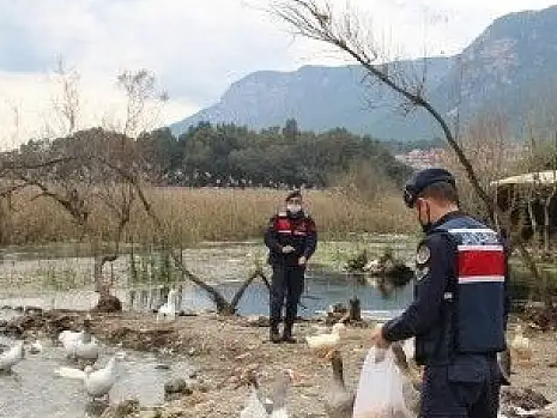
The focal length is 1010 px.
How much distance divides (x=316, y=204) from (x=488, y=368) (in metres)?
40.4

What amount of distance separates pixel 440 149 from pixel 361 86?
35.7ft

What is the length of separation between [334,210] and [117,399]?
3226cm

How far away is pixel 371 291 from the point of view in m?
29.4

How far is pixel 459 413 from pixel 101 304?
1657cm

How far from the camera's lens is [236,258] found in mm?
35319

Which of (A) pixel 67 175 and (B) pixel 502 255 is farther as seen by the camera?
(A) pixel 67 175

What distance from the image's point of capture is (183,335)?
18076 mm

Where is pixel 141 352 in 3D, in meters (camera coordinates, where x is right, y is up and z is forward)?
(-2.35, -2.50, 17.63)

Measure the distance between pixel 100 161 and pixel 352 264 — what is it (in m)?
14.0

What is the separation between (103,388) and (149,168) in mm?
13393

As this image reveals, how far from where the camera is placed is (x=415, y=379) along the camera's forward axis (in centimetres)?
1056

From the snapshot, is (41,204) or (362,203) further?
(362,203)

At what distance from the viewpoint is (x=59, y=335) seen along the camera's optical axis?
18.5 m

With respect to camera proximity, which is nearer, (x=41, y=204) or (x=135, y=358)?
(x=135, y=358)

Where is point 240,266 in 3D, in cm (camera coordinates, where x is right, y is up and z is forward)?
(-122, -186, 3272)

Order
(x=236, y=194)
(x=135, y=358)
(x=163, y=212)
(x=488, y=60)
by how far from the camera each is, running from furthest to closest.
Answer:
(x=236, y=194) → (x=163, y=212) → (x=488, y=60) → (x=135, y=358)

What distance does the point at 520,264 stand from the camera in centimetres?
3547

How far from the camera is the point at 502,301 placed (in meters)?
5.58

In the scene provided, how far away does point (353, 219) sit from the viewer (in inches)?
1792

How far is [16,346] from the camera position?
1572cm

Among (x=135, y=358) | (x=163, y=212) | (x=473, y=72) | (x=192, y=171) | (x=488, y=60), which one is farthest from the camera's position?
(x=192, y=171)

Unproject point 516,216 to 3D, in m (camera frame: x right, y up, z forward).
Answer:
(8.50, -0.25, 35.58)
